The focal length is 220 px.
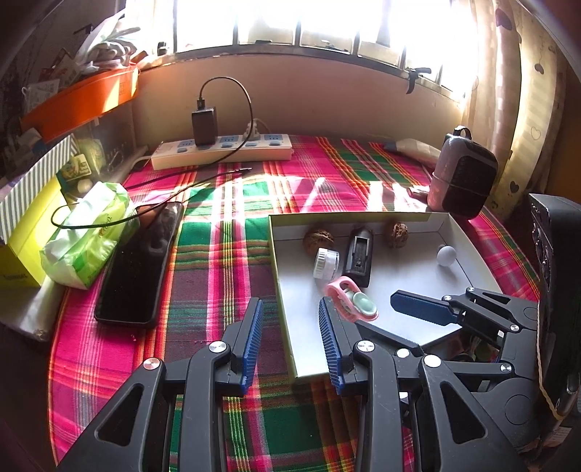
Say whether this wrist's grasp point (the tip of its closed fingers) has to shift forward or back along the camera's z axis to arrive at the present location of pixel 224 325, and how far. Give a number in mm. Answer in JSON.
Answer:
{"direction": "forward", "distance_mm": 36}

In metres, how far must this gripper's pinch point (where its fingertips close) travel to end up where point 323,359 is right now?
0.062

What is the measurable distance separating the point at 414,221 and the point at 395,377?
23.3cm

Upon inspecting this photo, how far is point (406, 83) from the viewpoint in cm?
40.9

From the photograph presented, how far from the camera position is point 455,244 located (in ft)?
0.779

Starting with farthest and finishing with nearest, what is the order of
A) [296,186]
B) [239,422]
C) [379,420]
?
[296,186], [239,422], [379,420]

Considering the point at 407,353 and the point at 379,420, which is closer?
the point at 379,420

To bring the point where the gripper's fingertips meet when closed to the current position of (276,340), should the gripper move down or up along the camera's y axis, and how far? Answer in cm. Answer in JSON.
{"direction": "down", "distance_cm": 3.8}

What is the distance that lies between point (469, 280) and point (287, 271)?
0.229 m

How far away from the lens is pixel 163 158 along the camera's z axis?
1.065ft

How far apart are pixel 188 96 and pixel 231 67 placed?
11.6 cm

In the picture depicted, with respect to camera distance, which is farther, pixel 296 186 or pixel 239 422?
pixel 296 186

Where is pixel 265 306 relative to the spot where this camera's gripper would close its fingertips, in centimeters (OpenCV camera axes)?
(-2.1, 1.5, 5.3)

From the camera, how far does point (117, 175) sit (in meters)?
0.327

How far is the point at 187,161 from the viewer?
0.336 m

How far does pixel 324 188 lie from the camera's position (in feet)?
1.011

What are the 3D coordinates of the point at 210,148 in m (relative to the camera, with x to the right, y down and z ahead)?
(-0.138, -0.169, 0.340)

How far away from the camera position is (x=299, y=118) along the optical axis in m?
0.468

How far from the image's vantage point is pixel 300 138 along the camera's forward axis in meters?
0.455

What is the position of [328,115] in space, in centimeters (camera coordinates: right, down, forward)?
(9.3, -31.8, 46.9)

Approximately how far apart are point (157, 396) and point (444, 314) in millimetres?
178

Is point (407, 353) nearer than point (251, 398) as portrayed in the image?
Yes

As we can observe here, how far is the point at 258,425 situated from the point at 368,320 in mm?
114

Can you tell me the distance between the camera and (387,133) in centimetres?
51.1

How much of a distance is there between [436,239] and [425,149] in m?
0.293

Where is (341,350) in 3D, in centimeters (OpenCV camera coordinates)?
(1.9, 3.9, 7.6)

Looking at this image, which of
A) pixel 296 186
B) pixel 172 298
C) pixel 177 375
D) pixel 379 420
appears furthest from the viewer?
pixel 296 186
